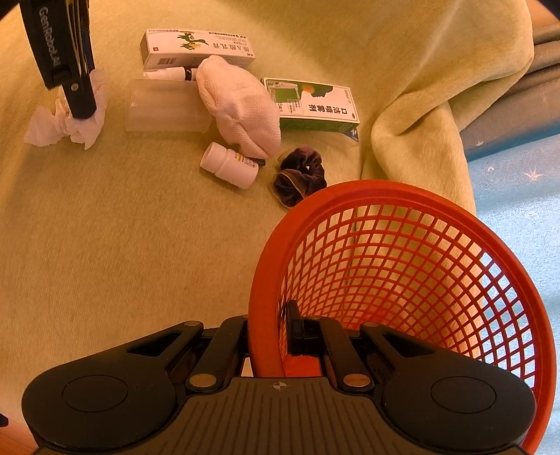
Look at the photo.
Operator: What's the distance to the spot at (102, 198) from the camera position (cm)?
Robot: The depth is 15.0 cm.
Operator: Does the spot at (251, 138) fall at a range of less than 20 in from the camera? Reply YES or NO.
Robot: YES
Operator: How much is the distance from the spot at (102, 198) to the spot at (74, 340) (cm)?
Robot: The distance is about 10.6 cm.
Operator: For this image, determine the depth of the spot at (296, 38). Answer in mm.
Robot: 288 mm or so.
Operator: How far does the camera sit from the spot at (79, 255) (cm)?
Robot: 13.5 cm or so.
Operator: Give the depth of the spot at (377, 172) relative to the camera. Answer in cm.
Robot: The spot at (377, 172) sits about 35.8 cm away.
